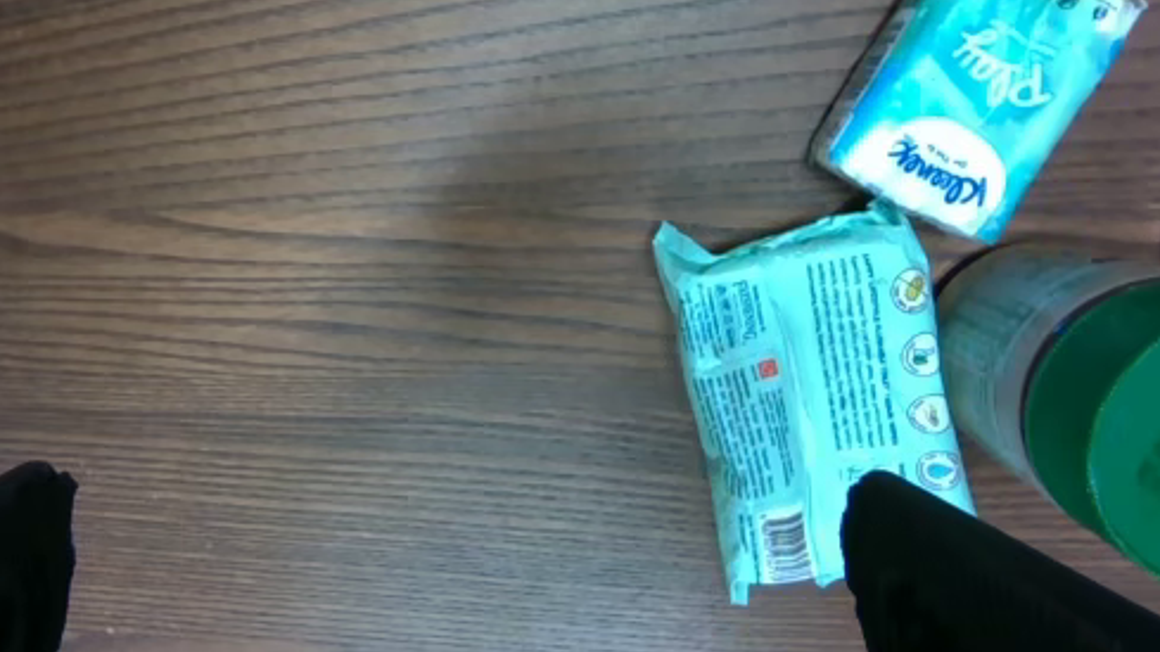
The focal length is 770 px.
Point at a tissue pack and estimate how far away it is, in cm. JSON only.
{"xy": [971, 74], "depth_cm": 20.6}
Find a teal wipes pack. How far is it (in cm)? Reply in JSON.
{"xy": [795, 394], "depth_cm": 22.5}
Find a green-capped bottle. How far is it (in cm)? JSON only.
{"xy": [1127, 423], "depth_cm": 16.0}
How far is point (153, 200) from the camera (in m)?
0.268
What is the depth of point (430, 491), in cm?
26.9
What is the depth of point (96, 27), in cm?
26.3
